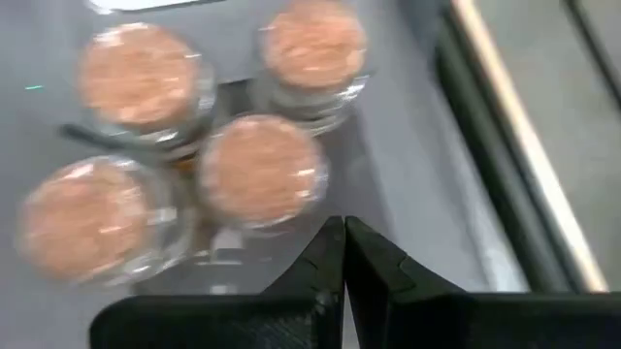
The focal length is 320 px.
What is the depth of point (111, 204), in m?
0.08
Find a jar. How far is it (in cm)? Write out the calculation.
Location: (259, 170)
Opposite edges: (203, 196), (317, 143)
Span in the image = √((317 - 203)² + (196 - 143)²) = 126 px
True span ≈ 3.6 cm
Distance = focal length × true span / span in the image = 320 × 3.6 / 126 = 9.1 cm
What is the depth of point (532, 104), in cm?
17.8
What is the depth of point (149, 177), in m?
0.09
